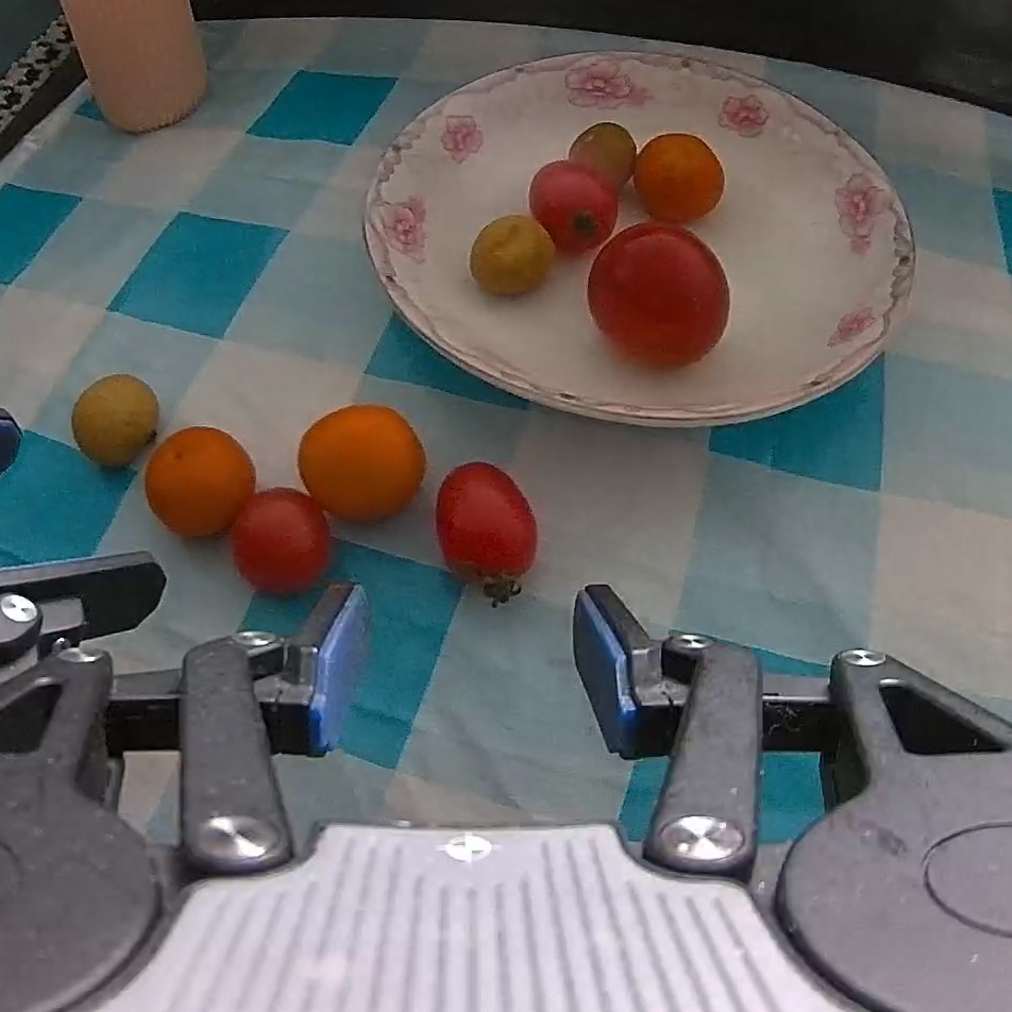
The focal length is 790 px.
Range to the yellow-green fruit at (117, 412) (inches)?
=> 9.0 inches
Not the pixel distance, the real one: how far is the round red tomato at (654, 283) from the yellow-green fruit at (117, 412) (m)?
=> 0.164 metres
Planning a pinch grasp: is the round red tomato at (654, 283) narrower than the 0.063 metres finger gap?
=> Yes
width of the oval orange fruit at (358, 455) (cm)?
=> 3.3 centimetres
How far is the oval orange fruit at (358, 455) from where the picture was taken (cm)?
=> 20.7 centimetres
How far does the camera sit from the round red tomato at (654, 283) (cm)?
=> 21.4 centimetres
